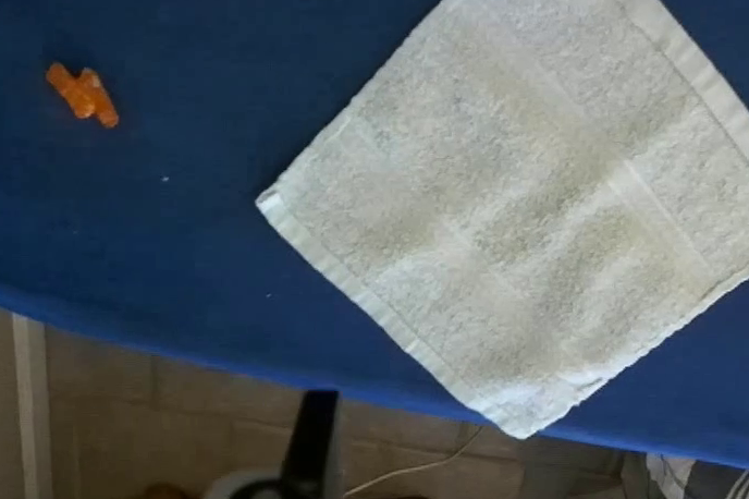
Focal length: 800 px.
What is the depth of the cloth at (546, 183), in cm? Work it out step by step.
Physical size: about 23.2 cm
Edge pixels: (382, 326), (700, 50)
Size in pixels = sqrt((700 - 382)^2 + (326 - 50)^2) = 421 px
Depth = focal length * physical size / size in pixels = 800 * 23.2 / 421 = 44.1 cm
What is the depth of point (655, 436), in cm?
51.4
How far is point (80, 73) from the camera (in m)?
0.422
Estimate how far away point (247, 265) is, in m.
0.467
